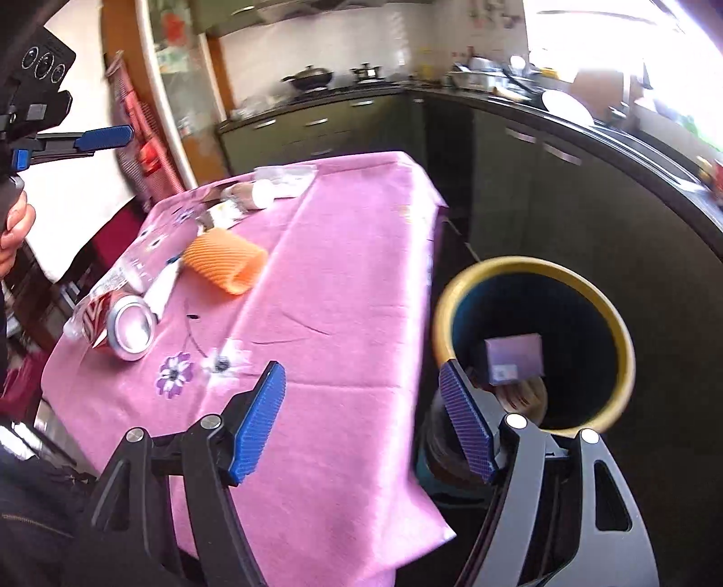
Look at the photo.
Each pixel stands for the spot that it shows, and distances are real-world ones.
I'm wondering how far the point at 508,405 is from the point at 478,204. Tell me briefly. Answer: Straight-line distance, the point at 478,204 to the point at 508,405: 95.3cm.
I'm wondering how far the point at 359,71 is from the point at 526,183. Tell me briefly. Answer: Straight-line distance, the point at 526,183 to the point at 359,71: 156.7cm.
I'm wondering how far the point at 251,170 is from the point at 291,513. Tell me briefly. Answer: Straight-line distance, the point at 291,513 to the point at 251,170: 196.8cm.
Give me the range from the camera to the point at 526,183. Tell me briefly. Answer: The camera depth at the point at 526,183 is 66.3cm.
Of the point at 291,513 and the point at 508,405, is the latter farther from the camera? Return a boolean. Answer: true
